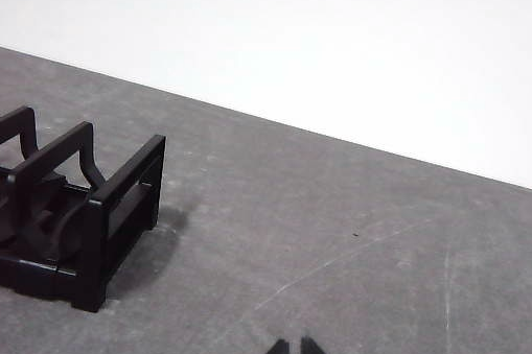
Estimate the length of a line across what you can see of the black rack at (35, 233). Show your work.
Physical size ≈ 10.5 cm
Opposite edges: (28, 293), (62, 135)
Apparent size = √((62 - 28)² + (293 - 135)²) = 162 px
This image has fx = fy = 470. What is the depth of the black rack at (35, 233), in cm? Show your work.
Depth = focal length × physical size / apparent size = 470 × 10.5 / 162 = 30.5 cm
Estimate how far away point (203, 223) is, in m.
0.41
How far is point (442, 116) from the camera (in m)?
0.68
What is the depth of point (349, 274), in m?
0.40
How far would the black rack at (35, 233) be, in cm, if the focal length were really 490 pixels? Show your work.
Depth = focal length × physical size / apparent size = 490 × 10.5 / 162 = 31.8 cm
